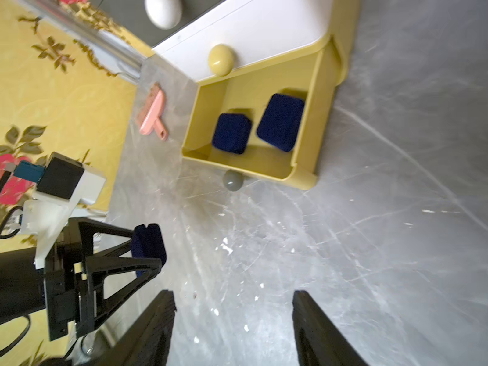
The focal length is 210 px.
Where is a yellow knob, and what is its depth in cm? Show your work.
Position in the image: (222, 59)
Endpoints: (208, 56), (233, 64)
Apparent size = √((233 − 208)² + (64 − 56)²) = 26 px
Physical size ≈ 2.9 cm
Depth = focal length × physical size / apparent size = 210 × 2.9 / 26 = 23.4 cm
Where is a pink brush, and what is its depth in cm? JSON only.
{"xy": [148, 121], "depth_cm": 56.7}
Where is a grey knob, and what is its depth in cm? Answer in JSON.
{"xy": [232, 177], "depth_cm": 27.5}
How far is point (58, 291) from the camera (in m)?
0.181
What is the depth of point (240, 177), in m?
0.278
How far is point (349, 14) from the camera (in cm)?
21.7
